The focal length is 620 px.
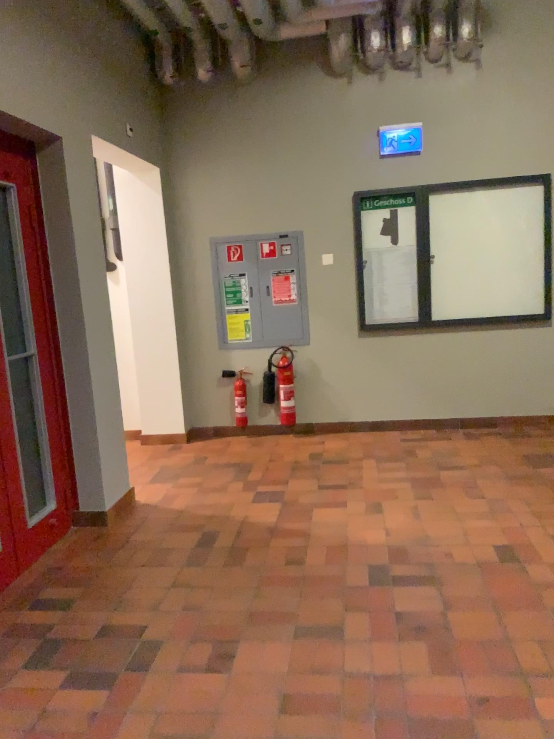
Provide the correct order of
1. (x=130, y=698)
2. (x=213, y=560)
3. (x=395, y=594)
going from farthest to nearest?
(x=213, y=560), (x=395, y=594), (x=130, y=698)

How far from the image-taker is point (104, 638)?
245cm

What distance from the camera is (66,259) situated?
3.41 metres

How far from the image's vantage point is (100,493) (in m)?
3.71

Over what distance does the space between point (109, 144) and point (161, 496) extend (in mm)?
2338

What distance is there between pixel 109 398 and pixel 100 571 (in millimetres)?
1131

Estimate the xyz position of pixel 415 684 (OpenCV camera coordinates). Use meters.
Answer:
(0.47, 1.08, 2.07)

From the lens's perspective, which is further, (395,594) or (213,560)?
(213,560)

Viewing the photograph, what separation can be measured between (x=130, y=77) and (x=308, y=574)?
361cm

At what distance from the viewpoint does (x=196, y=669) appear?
7.28 ft

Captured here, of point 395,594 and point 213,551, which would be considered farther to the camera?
point 213,551

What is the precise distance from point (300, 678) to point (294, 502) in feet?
5.41

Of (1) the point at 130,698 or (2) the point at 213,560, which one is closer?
(1) the point at 130,698

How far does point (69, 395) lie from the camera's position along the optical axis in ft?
11.6

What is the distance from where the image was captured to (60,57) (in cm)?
331

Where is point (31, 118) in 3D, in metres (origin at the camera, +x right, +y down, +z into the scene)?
(-1.18, -1.17, 2.97)

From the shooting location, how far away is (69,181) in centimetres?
336

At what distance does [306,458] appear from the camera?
15.2 ft

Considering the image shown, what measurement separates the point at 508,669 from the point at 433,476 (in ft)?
6.45

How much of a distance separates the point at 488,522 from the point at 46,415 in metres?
2.49

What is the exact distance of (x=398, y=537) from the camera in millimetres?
3180

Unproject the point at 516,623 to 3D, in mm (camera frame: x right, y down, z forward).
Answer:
(932, 1014, 2381)

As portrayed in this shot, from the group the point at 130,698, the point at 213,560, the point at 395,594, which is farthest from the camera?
the point at 213,560
